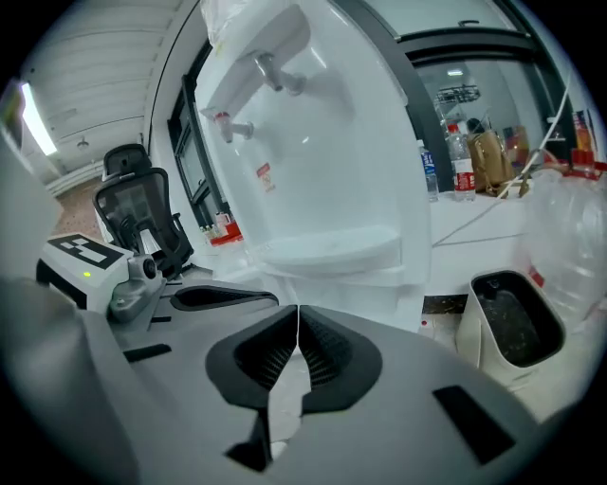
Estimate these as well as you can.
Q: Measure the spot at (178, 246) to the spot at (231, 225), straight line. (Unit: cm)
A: 70.9cm
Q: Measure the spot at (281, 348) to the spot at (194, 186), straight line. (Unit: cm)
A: 227.7cm
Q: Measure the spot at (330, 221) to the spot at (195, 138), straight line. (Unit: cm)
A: 179.4cm
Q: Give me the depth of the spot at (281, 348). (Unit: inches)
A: 3.3in
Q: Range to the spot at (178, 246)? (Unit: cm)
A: 78.5cm
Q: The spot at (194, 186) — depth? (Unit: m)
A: 1.622m
